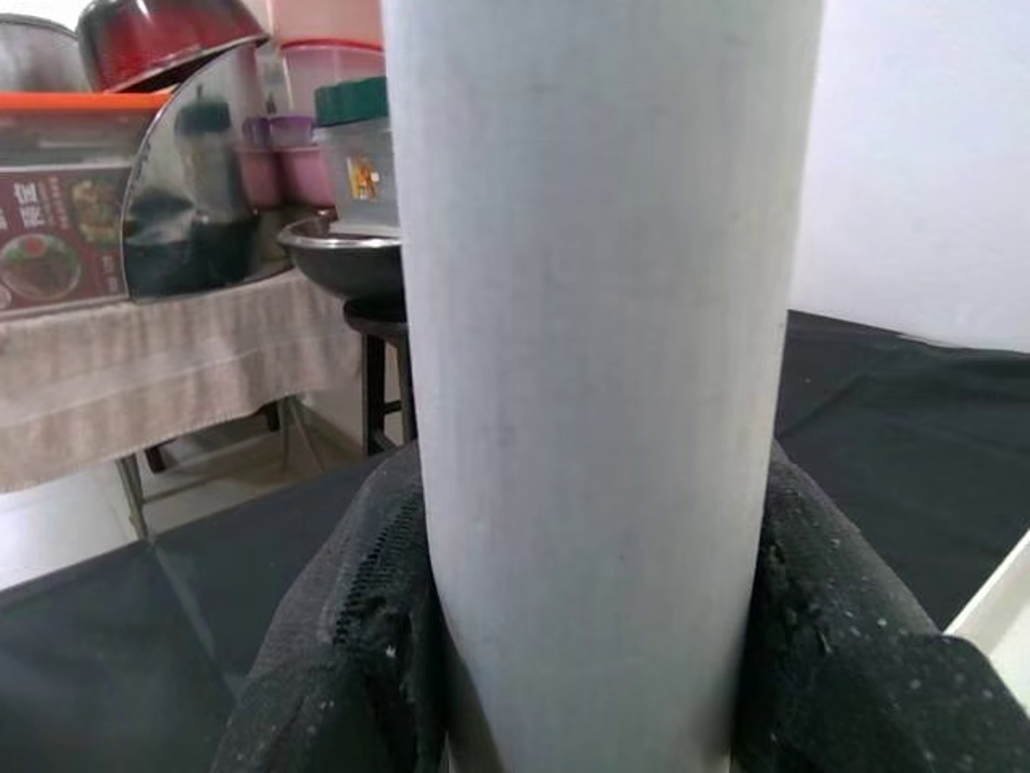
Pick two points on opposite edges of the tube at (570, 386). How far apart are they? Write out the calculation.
Physical size ~ 3.2 cm
Endpoints: (417, 386), (778, 386)
Size in pixels = 778 - 417 = 361 px
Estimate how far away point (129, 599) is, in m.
0.34
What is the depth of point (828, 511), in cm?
6.9
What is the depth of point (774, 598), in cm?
6.2
